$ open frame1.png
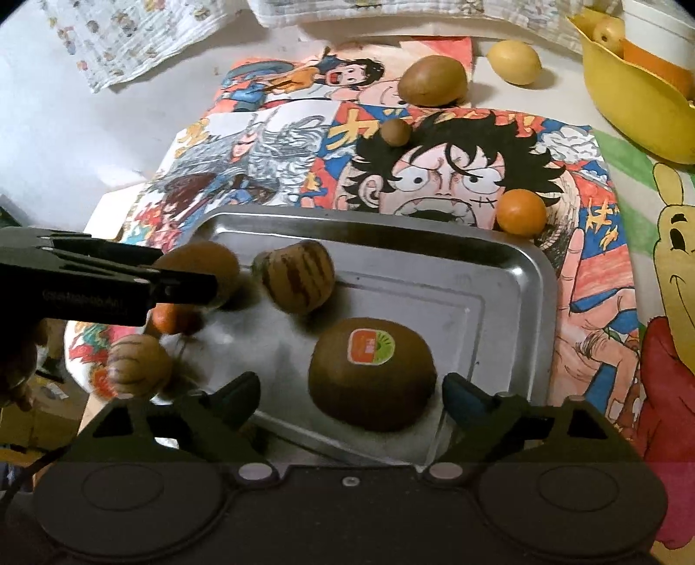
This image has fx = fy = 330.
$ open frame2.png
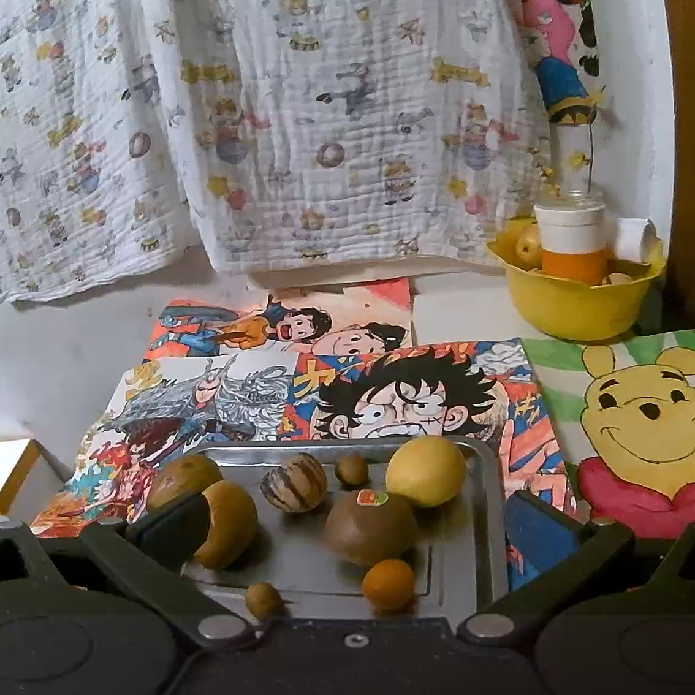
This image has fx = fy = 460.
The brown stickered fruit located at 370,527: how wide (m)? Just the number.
0.07
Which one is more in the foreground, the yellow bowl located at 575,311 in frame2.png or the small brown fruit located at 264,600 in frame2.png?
small brown fruit
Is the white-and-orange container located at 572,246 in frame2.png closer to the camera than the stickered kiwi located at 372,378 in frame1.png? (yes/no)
No.
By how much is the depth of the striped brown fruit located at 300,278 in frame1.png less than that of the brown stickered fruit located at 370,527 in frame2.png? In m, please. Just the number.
0.12
